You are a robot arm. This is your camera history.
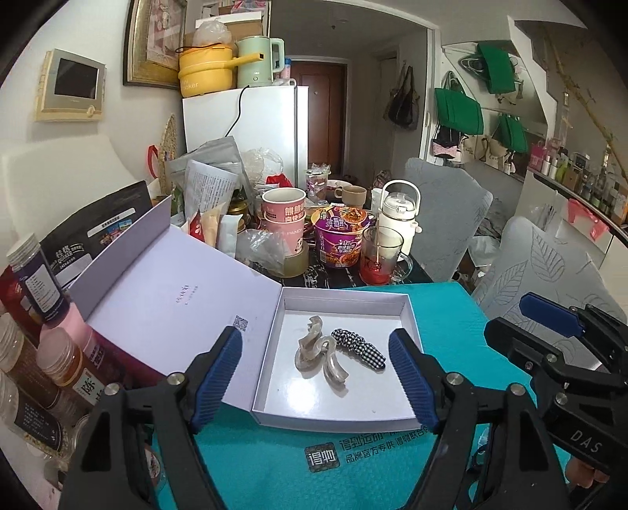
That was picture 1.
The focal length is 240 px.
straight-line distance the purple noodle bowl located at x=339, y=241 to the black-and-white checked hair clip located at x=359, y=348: 238mm
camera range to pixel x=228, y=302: 315mm
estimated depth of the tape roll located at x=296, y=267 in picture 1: 522mm
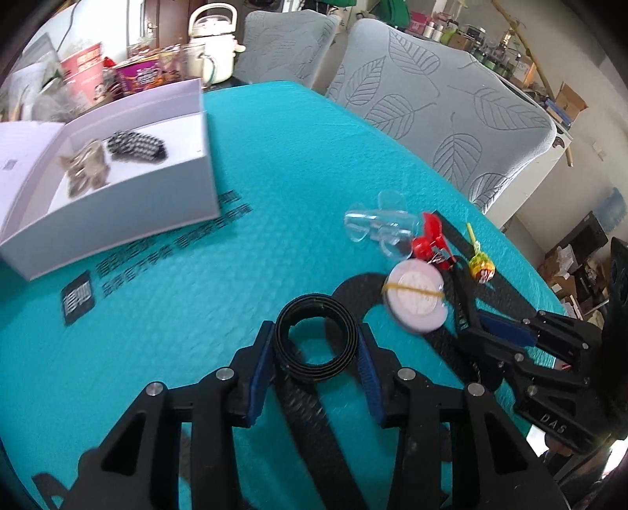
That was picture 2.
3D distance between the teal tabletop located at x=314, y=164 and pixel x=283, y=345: 188mm
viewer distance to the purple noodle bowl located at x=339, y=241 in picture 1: 501mm
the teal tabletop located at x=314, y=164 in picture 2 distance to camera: 228mm
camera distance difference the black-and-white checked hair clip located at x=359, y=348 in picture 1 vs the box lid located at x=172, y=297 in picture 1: 71mm
